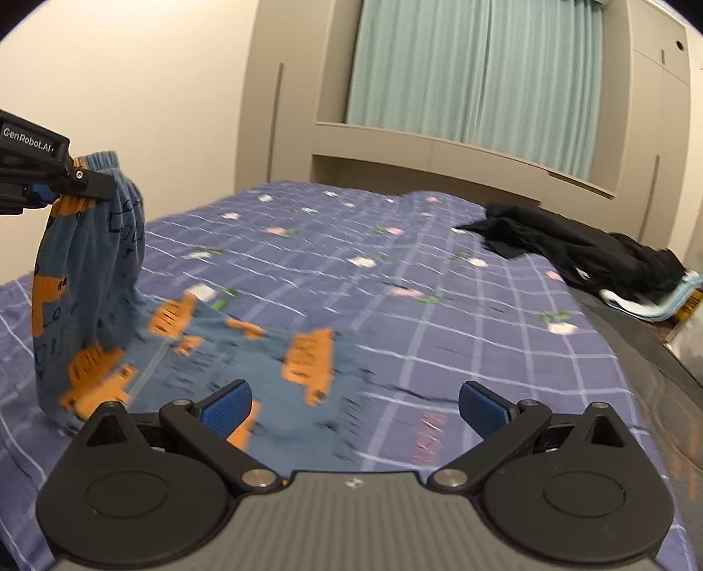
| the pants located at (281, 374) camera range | 26.7 cm. |
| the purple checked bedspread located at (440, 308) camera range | 41.3 cm. |
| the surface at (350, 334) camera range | 29.9 cm. |
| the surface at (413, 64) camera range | 177.0 cm. |
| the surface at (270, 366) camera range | 27.2 cm. |
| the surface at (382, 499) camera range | 5.1 cm. |
